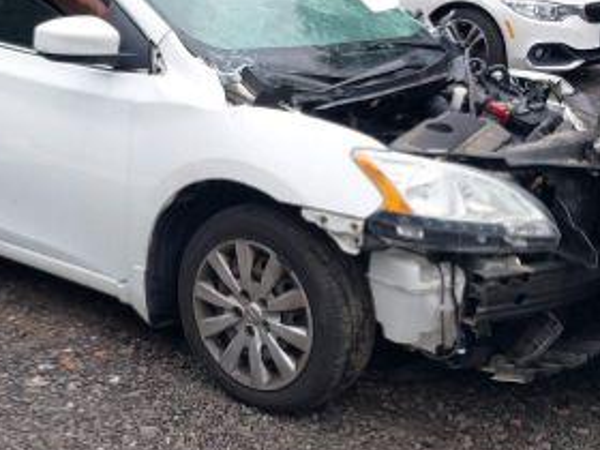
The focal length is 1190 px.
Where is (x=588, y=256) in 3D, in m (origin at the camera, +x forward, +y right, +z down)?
(3.95, 0.93, 0.10)

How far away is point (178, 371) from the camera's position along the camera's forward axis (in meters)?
4.44

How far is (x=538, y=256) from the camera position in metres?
3.87

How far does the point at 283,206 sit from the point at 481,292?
0.69 m

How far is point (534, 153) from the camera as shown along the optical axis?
3980 mm

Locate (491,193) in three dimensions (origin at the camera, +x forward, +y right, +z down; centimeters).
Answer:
(373, 59, -10)

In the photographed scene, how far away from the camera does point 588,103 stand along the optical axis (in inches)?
204

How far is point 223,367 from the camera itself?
414 cm

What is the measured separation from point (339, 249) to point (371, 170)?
0.98 ft

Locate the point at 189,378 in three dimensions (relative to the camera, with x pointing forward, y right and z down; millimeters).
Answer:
(4381, -410, 567)

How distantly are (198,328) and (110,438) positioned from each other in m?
0.50

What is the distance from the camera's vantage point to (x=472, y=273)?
3.71m

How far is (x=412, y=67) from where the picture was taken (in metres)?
4.60

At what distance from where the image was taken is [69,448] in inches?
152

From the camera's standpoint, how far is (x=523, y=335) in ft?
12.9

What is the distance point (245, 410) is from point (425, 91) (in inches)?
54.7

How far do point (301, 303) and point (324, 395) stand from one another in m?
0.32

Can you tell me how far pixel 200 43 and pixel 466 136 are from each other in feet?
3.31
